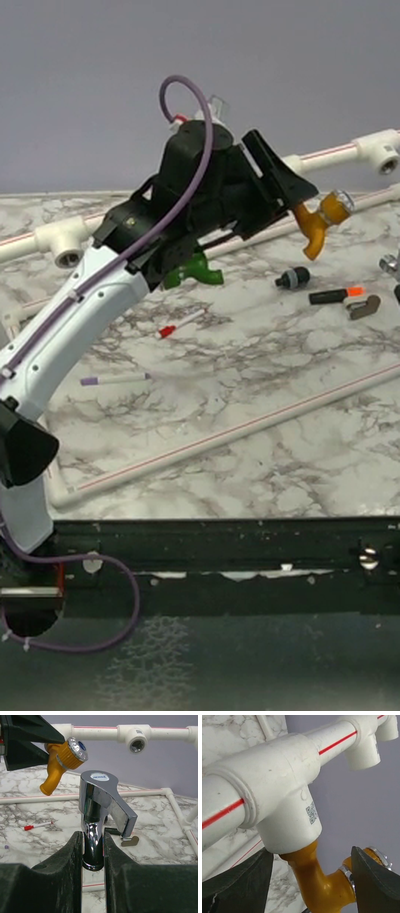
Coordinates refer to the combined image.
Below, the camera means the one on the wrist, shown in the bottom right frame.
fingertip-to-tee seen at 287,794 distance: 4.9 cm
